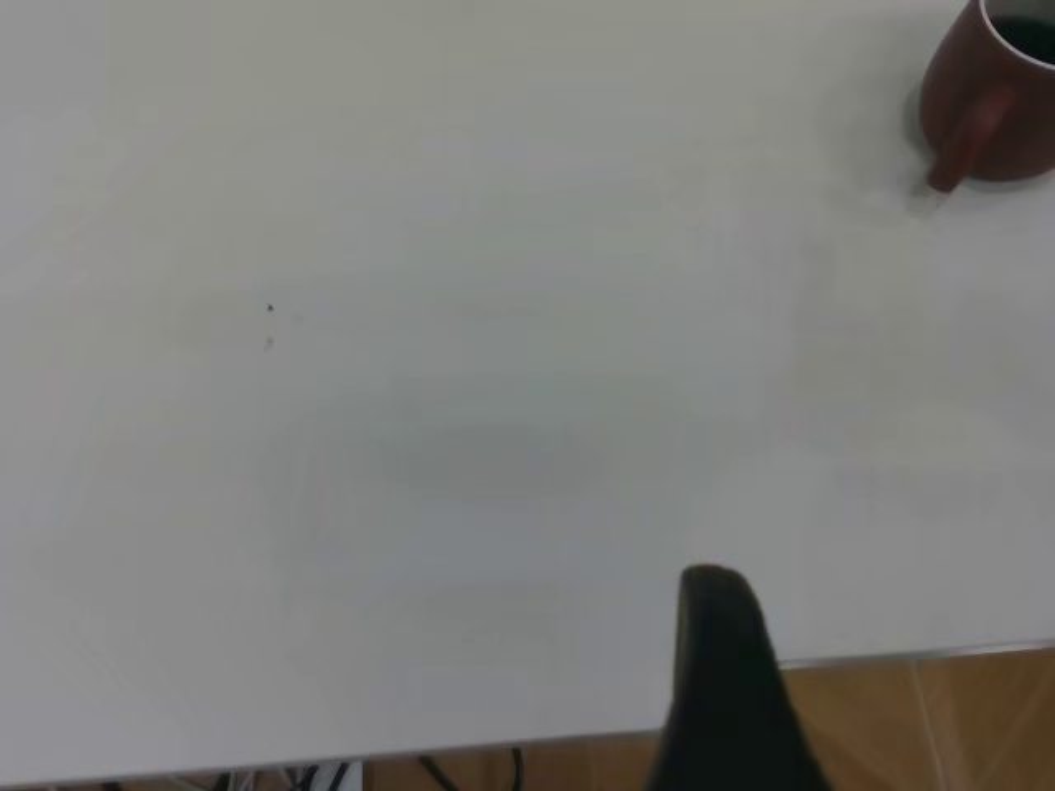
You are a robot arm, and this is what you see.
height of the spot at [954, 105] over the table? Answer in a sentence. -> Relative to the table, the height of the spot at [954, 105] is 44 mm.
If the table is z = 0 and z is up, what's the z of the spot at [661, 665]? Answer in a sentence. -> The spot at [661, 665] is 0 mm above the table.
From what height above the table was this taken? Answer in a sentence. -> The camera is 472 mm above the table.
